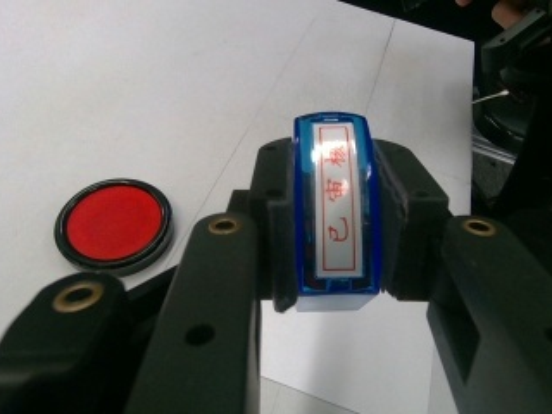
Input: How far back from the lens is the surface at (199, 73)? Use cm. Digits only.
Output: 35.9
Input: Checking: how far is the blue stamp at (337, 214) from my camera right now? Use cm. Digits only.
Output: 8.2
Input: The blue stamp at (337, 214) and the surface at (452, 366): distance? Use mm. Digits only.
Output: 38
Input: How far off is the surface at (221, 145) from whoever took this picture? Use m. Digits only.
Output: 0.308
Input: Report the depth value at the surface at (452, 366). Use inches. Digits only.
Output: 2.7
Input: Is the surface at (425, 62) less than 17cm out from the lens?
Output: no
